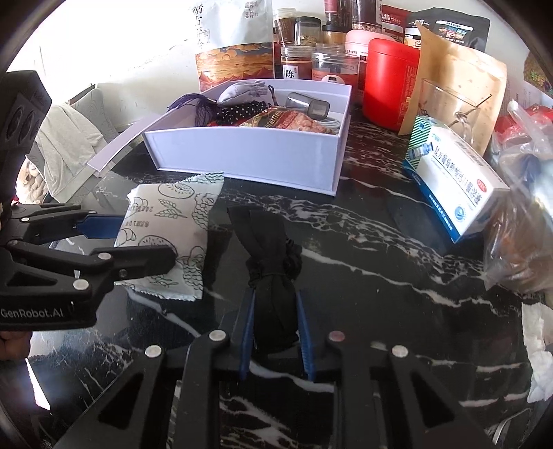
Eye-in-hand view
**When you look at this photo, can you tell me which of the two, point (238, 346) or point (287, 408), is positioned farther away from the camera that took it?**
point (287, 408)

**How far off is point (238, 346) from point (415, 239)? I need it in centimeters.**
16.2 cm

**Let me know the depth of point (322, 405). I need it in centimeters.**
9.2 cm

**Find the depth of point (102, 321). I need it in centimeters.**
12.5 cm

